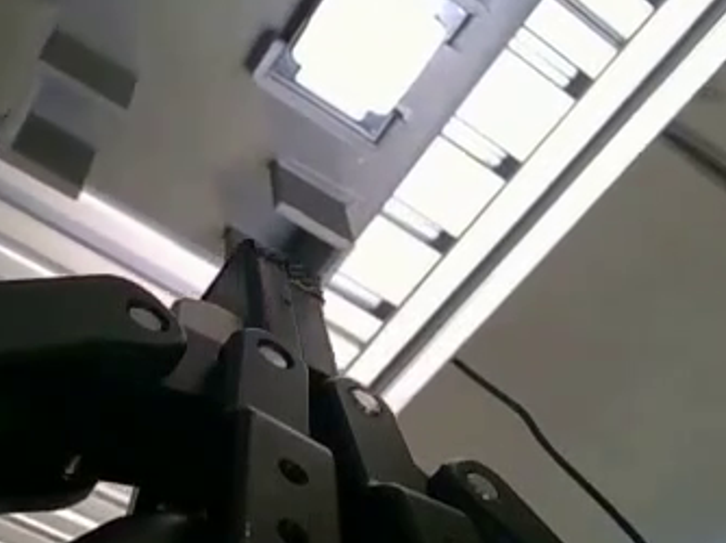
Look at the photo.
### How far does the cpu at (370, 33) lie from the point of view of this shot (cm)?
Approximately 30.3 centimetres

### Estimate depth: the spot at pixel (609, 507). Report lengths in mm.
Approximately 1605 millimetres

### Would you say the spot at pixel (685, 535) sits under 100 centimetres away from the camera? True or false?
False

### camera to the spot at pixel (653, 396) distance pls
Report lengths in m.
Approximately 1.502 metres

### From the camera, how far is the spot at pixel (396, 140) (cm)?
Approximately 33.6 centimetres

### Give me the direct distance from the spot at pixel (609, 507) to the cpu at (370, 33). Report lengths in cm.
Approximately 146.6 centimetres

